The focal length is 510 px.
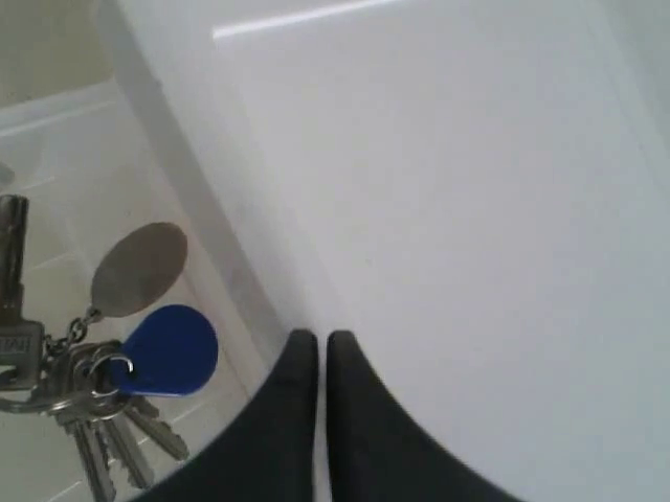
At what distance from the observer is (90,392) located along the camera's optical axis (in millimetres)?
150

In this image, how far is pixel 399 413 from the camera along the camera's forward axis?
0.082 m

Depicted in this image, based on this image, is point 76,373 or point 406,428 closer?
point 406,428

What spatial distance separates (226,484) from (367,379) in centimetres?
3.7

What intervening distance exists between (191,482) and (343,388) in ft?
0.111

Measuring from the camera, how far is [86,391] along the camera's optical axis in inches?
5.91

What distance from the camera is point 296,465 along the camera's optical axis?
6.7 centimetres

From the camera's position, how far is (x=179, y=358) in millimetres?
168

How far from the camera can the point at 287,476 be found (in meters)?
0.064

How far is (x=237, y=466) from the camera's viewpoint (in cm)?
6.6

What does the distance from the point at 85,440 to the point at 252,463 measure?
0.118 meters

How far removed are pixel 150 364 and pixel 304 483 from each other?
11.2 cm

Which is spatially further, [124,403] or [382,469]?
[124,403]

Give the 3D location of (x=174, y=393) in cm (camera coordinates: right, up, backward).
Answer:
(-5.0, -5.1, -16.3)

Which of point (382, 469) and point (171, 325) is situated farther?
point (171, 325)

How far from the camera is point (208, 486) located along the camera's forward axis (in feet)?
0.200

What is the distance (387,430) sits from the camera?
0.252 feet

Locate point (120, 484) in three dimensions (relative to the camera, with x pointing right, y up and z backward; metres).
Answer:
(-0.069, -0.083, -0.170)

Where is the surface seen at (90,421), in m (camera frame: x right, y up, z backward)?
(-0.073, -0.058, -0.157)

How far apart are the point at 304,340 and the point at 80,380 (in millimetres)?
81
